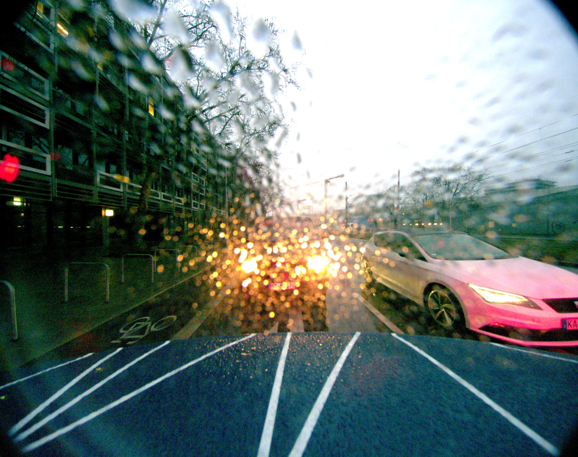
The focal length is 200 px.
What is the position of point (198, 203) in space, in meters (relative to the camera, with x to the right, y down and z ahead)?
(-13.86, -4.11, 30.69)

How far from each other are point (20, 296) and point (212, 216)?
33437mm

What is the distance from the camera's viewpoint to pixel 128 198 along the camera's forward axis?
1659 cm

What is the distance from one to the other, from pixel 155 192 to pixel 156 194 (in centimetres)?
234

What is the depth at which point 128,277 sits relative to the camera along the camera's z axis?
7.11m

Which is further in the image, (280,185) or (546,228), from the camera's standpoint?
(280,185)

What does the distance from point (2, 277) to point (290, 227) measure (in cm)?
992

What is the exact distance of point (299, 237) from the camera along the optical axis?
5.31 m

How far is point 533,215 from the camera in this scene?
34079mm

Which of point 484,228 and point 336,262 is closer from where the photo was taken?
point 336,262

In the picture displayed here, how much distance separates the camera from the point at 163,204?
21598 millimetres

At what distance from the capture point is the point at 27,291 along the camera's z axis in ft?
18.1

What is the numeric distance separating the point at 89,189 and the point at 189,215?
1414 centimetres

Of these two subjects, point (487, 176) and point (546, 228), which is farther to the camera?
point (487, 176)

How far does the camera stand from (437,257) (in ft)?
14.5

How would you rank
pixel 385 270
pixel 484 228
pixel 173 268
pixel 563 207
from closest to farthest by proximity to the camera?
pixel 385 270
pixel 173 268
pixel 563 207
pixel 484 228

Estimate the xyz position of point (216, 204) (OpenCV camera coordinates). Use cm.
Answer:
(-1622, -576, 4470)

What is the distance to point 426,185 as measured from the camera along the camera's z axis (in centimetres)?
5550

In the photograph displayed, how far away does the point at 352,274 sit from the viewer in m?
7.06

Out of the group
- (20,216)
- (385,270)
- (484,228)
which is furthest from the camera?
(484,228)

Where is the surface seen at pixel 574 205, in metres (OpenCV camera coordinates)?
(40.81, -3.65, 29.08)

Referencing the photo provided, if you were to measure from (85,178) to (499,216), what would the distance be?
61048mm

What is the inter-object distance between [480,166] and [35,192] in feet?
264
